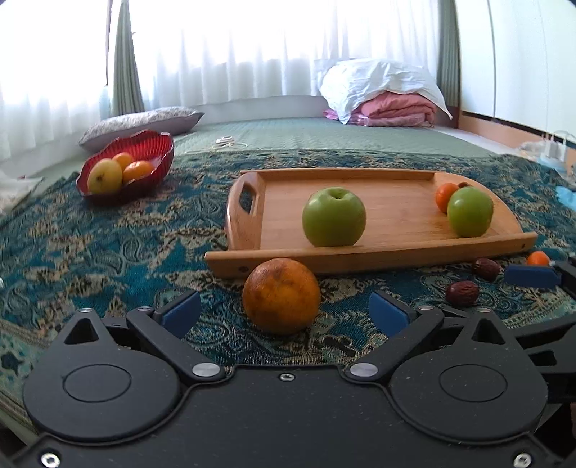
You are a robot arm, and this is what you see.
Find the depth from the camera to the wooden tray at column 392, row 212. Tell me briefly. About 322 mm.
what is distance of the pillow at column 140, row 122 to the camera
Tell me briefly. Around 1128 mm.
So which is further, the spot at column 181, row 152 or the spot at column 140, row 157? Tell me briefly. the spot at column 181, row 152
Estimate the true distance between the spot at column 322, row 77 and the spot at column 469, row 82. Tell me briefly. About 988 mm.
